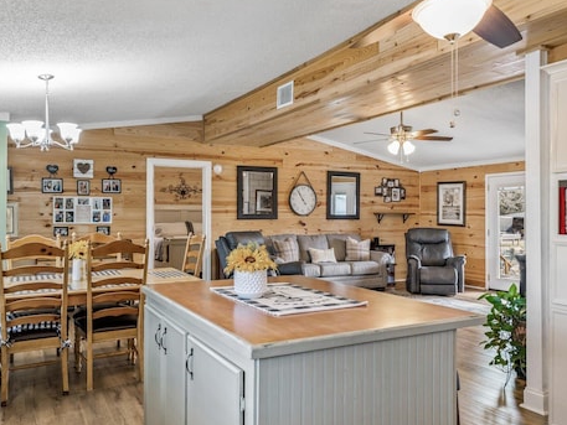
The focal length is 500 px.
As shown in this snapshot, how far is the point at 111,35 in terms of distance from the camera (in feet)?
10.6

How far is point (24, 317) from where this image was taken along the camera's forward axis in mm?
3436

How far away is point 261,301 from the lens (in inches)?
89.0

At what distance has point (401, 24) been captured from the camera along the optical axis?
2.26m

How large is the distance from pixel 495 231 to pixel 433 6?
711 centimetres

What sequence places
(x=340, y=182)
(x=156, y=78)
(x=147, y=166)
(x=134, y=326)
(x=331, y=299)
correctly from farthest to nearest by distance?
(x=340, y=182) → (x=147, y=166) → (x=156, y=78) → (x=134, y=326) → (x=331, y=299)

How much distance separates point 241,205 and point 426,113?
3093 mm

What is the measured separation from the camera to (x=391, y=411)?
1818 millimetres

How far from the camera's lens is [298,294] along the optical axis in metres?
2.47

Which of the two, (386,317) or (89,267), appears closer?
(386,317)

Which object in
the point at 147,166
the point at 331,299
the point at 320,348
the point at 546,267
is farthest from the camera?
the point at 147,166

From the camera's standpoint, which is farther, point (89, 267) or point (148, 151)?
point (148, 151)

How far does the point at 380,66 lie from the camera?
3.59 meters

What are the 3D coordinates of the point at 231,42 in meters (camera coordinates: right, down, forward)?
(-0.38, -1.25, 3.68)

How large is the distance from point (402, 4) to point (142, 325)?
9.40 feet

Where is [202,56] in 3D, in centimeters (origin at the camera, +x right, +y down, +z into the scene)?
(-63, -123, 395)

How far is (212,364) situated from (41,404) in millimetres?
2187

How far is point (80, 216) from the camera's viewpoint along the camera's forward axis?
21.9ft

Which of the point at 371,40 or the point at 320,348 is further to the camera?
the point at 371,40

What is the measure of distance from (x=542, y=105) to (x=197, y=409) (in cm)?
267

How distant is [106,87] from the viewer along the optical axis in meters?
4.61

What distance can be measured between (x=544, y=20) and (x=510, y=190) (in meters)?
5.94

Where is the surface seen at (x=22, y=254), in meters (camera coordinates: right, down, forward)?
(-1.69, 0.27, 3.28)
